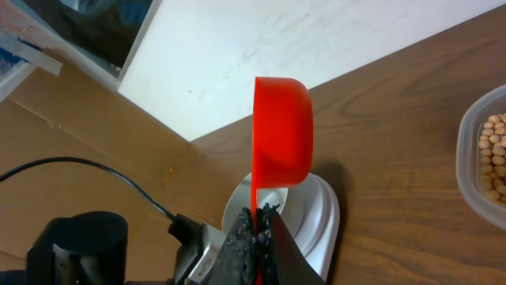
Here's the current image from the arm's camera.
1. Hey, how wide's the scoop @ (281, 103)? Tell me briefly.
2.3 centimeters or so.
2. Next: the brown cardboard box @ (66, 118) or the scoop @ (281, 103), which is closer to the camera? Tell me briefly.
The scoop is closer.
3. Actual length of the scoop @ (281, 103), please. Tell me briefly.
It comes to about 4.3 centimeters.
